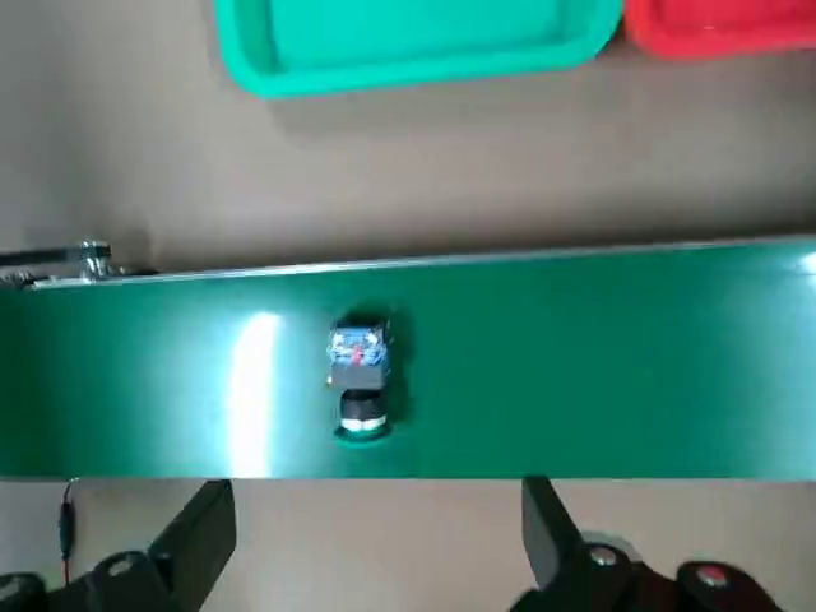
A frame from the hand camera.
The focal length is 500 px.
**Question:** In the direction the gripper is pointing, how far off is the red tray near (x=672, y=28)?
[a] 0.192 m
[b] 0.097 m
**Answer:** [a] 0.192 m

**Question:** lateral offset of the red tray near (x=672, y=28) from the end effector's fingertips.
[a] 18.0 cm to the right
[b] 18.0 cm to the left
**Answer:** [a] 18.0 cm to the right

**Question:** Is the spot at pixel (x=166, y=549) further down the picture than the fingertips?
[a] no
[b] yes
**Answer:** [b] yes

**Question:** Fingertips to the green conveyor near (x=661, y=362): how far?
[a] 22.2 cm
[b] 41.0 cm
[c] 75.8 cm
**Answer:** [a] 22.2 cm

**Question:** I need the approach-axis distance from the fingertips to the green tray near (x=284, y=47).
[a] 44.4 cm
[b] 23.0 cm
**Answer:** [b] 23.0 cm

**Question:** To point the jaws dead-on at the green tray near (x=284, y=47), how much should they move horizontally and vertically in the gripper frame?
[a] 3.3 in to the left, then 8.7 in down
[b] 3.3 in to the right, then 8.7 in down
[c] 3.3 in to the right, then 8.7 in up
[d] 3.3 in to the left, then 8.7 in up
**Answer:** [d] 3.3 in to the left, then 8.7 in up

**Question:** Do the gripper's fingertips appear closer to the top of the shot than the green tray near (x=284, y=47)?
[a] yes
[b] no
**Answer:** [b] no

